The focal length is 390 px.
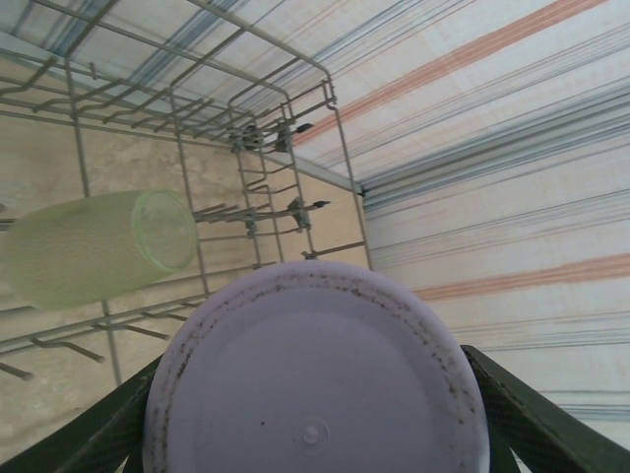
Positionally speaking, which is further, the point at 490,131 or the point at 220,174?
the point at 490,131

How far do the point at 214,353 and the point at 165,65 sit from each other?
44.5cm

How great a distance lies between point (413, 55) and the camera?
482 millimetres

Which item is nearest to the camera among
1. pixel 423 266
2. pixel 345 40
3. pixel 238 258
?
pixel 345 40

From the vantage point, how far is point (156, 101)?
458 millimetres

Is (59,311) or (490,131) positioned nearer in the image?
(59,311)

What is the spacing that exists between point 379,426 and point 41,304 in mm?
283

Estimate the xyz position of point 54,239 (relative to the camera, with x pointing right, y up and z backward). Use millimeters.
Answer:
(-165, -4, -245)

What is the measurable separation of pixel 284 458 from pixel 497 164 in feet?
2.554

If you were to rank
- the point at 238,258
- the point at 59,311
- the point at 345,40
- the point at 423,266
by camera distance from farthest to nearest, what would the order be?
1. the point at 423,266
2. the point at 238,258
3. the point at 345,40
4. the point at 59,311

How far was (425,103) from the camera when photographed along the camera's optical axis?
593mm

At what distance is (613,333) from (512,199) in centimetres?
27.3

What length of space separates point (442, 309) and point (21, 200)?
0.710m

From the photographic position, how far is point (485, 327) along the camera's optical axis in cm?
72.6

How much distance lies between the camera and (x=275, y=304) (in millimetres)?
82

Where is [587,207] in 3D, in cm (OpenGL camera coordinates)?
(47.3, 4.5, -65.0)

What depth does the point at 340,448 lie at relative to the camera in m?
0.076

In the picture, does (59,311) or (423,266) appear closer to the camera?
(59,311)

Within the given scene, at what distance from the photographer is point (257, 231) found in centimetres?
55.1

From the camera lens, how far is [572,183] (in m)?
0.666

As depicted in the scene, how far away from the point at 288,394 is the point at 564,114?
2.515 feet

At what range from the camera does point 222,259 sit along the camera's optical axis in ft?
1.606

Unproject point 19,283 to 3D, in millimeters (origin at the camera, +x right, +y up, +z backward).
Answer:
(-200, -34, -260)
